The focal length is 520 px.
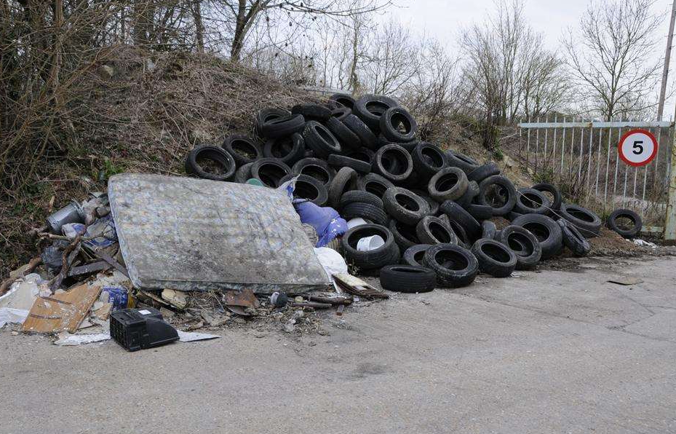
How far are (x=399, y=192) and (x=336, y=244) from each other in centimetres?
190

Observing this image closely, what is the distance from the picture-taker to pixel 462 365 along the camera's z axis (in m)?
4.56

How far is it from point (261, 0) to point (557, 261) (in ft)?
35.7

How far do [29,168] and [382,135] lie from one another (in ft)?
20.9

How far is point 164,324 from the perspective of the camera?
4.80 metres

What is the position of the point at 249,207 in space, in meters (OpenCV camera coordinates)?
(-1.25, -0.14, 7.41)

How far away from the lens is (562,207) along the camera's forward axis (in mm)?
11239

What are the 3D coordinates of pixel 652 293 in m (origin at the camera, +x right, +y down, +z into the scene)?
(4.57, 1.12, 7.58)

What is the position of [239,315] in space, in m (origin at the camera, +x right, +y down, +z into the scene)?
(-1.06, 1.07, 5.68)

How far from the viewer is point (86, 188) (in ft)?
26.1

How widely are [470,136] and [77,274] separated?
39.6 feet

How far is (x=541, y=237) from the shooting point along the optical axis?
10.1 m

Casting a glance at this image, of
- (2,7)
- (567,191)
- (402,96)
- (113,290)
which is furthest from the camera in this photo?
(402,96)

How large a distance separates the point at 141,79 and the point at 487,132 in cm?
965

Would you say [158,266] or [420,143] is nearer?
[158,266]

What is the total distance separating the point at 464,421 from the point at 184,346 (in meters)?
2.59

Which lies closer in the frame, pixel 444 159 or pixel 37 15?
pixel 37 15

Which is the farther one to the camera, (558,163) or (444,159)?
(558,163)

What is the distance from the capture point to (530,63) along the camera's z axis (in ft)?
75.4

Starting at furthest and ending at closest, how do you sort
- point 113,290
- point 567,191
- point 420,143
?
point 567,191 > point 420,143 > point 113,290

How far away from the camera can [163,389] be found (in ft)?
12.7

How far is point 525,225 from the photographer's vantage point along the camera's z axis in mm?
10139

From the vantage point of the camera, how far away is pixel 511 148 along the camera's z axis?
1592 cm
